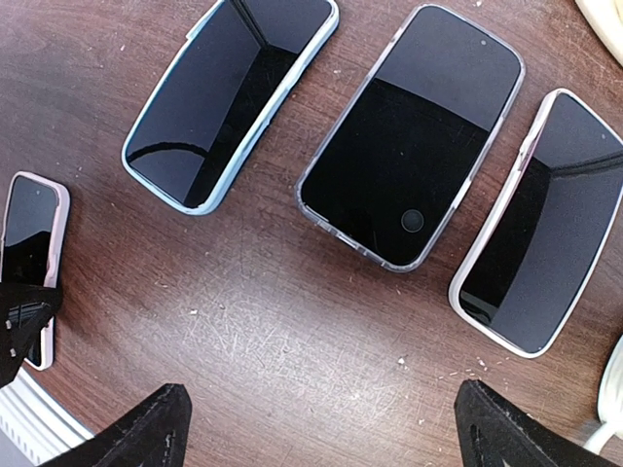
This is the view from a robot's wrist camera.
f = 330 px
Operator: Does the pink-rimmed slab at (29, 219) lie on the left-hand or right-hand side of the gripper?
Robot: left
Operator: Gripper-frame vertical error to the pink-rimmed slab at (29, 219), in cm? Round it.
Robot: 2cm up
Operator: What would it take, sideways and vertically, for the arm to point at the blue-rimmed slab at (229, 97), in cm? Round it.
Robot: 5cm to the left / 9cm up
Operator: How much reach is still needed along the approach axis to get level with the pink-rimmed slab at (29, 219), in cm? Round it.
Robot: 11cm
Operator: find the forward offset of the blue-rimmed slab at (229, 97) from the fingertips along the gripper's axis
I need it in cm. Round it.
Robot: 12cm
